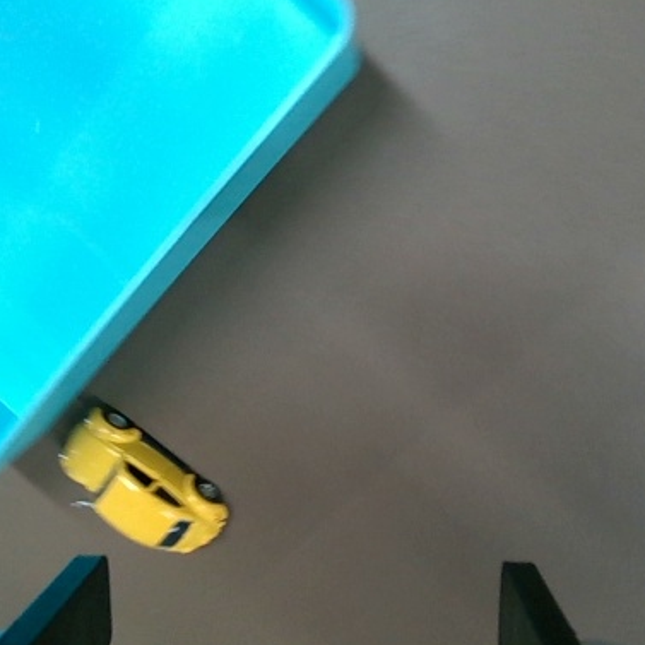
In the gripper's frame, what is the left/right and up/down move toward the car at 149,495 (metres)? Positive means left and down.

(0.105, 0.042)

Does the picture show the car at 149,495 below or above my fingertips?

above

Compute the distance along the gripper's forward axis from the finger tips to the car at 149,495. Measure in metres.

0.216

